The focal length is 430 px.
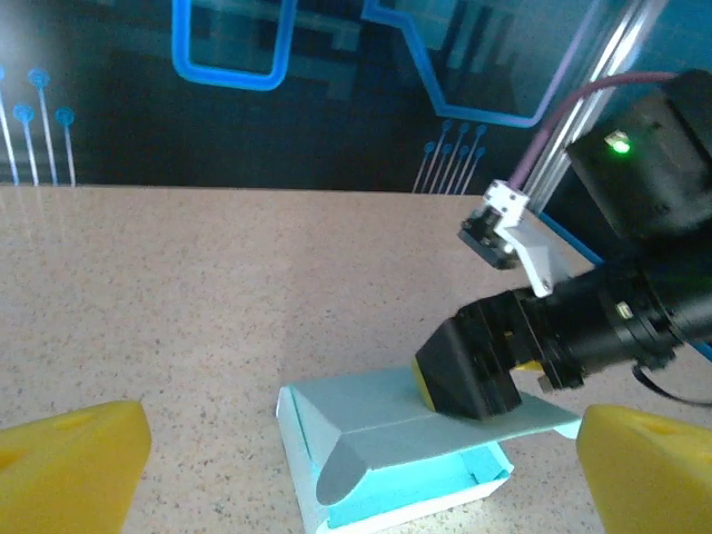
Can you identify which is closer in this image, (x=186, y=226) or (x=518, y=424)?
(x=518, y=424)

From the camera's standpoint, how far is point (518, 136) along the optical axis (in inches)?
30.48

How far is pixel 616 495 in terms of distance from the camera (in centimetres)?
8.1

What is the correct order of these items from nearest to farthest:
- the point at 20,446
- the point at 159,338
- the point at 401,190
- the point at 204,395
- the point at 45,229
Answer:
the point at 20,446 < the point at 204,395 < the point at 159,338 < the point at 45,229 < the point at 401,190

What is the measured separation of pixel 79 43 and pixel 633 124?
1.661ft

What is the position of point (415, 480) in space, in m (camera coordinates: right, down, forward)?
(0.045, 0.163, 0.328)

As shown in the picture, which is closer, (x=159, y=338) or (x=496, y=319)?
(x=496, y=319)

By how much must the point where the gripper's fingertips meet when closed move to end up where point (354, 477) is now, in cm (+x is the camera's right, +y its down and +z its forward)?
(-0.2, 6.7, 11.4)

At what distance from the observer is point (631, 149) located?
0.657ft

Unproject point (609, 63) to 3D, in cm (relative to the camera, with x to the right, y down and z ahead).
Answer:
(42.2, -33.7, 71.3)

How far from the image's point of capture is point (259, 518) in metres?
0.287

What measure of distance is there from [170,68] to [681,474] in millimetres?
560

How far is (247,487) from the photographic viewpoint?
0.301 metres

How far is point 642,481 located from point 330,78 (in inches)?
22.84

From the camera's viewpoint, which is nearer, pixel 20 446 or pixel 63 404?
pixel 20 446

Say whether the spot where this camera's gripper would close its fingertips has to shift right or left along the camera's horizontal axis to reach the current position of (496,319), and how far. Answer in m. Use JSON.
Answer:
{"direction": "right", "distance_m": 0.081}

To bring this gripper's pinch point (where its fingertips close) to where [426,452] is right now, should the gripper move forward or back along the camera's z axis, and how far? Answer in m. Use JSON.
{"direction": "forward", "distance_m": 0.123}

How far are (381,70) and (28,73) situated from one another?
40.7 centimetres

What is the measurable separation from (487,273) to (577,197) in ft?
1.073

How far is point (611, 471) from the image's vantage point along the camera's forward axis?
0.082 meters

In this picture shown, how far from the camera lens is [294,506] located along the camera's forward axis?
29.9 centimetres

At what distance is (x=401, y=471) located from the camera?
0.331 meters

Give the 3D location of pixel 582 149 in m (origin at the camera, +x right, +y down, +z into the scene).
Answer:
(0.114, -0.059, 0.216)

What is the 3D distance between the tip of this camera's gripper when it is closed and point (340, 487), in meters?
0.141

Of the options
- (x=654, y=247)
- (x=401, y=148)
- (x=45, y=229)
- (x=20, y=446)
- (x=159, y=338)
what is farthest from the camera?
(x=401, y=148)

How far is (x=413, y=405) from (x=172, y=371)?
0.207 meters

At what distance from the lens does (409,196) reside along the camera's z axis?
743 millimetres
